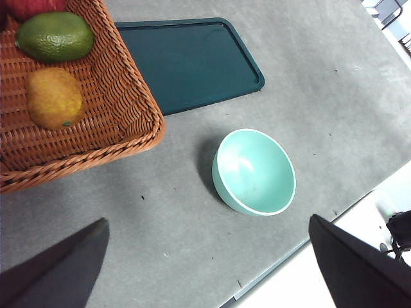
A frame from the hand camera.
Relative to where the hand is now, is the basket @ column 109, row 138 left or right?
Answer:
Should be left.
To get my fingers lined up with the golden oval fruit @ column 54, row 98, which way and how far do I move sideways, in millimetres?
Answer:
Estimate: 159 millimetres left.
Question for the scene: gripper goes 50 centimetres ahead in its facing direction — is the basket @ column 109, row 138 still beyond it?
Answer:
Nope
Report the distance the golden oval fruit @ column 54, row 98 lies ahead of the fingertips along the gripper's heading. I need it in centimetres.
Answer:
19.2 centimetres forward.
